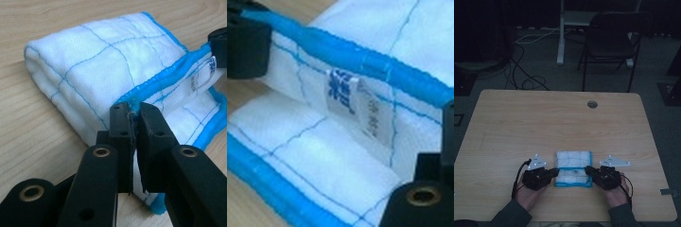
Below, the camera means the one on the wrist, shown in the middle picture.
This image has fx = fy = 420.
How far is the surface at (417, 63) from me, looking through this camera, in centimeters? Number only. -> 15.1
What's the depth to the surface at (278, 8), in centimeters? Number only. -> 25.5
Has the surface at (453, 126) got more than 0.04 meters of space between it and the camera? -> Yes.
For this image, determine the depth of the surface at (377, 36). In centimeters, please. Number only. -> 16.3
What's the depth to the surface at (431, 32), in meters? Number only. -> 0.153
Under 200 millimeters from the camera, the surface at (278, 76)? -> Yes.
